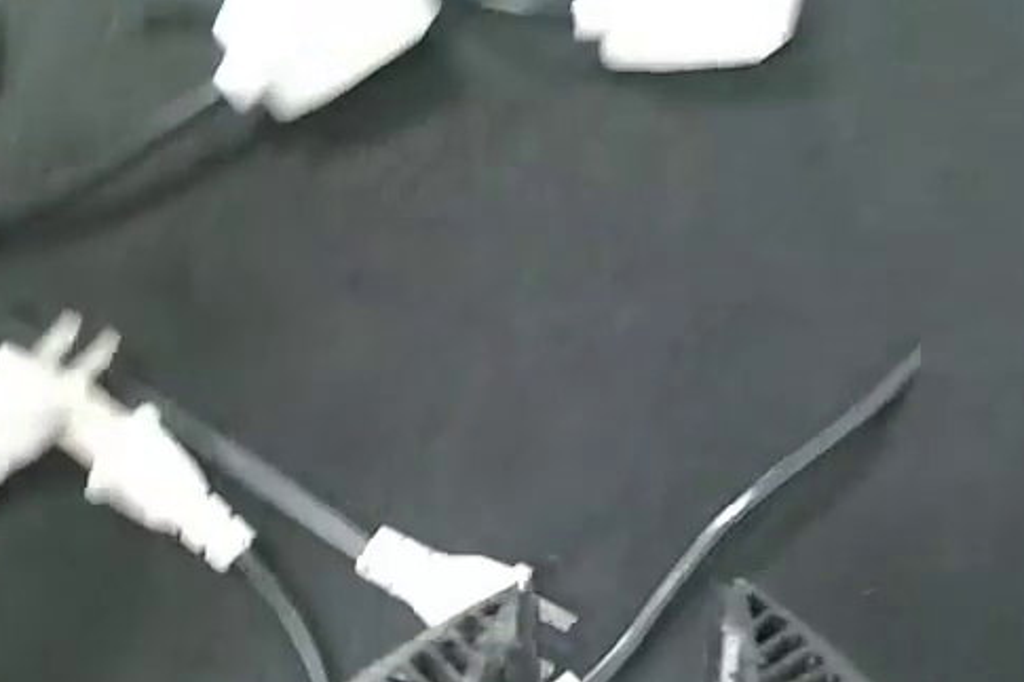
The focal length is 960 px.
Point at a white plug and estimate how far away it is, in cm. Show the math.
Position in the image: (305, 28)
Endpoints: (218, 42), (419, 42)
Apparent size = 419 - 218 = 201 px
Real size ≈ 5.0 cm
Distance = focal length · real size / apparent size = 960 · 5.0 / 201 = 23.9 cm
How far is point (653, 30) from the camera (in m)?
0.261
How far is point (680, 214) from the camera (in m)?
0.254
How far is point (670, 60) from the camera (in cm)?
26.0
